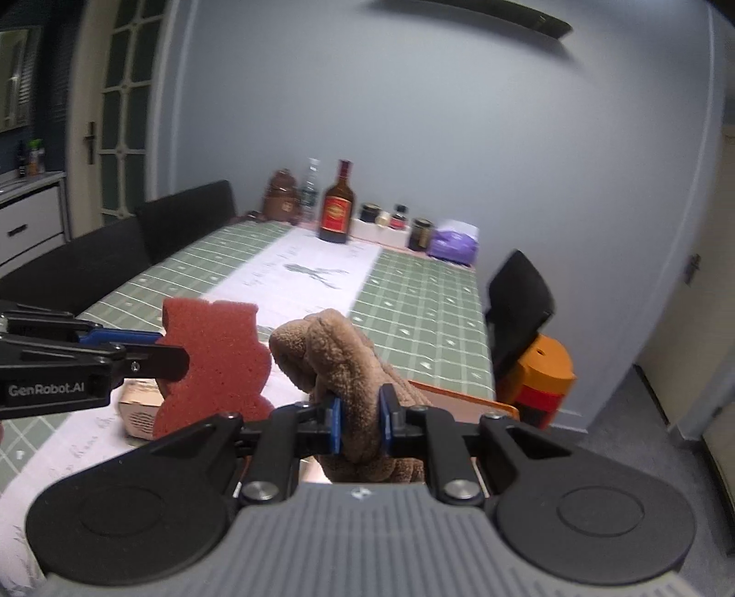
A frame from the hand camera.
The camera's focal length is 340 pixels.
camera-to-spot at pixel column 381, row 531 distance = 1.8 inches
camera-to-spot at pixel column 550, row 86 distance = 31.9 inches
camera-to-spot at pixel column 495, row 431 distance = 3.2 inches
